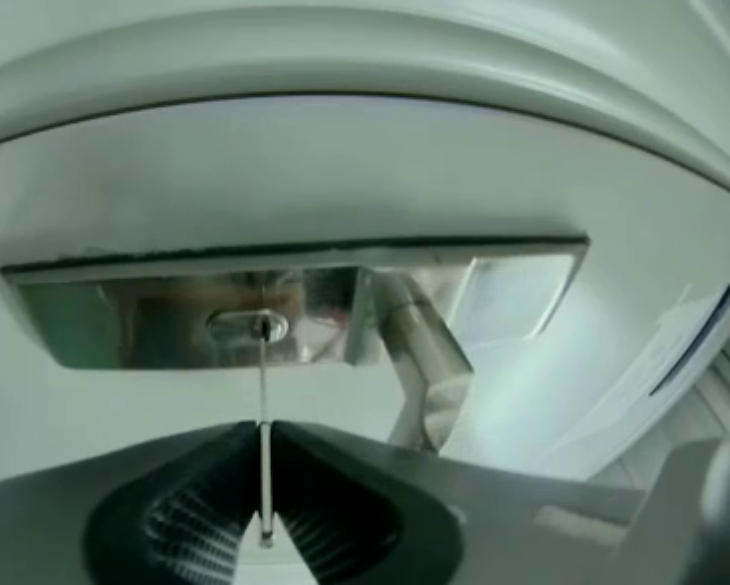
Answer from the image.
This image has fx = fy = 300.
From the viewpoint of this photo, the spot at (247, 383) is 16 centimetres away.
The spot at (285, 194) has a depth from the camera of 11 centimetres.
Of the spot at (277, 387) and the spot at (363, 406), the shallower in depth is the spot at (277, 387).
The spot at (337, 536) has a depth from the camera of 7 centimetres.
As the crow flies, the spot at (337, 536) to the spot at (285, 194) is 11 centimetres.
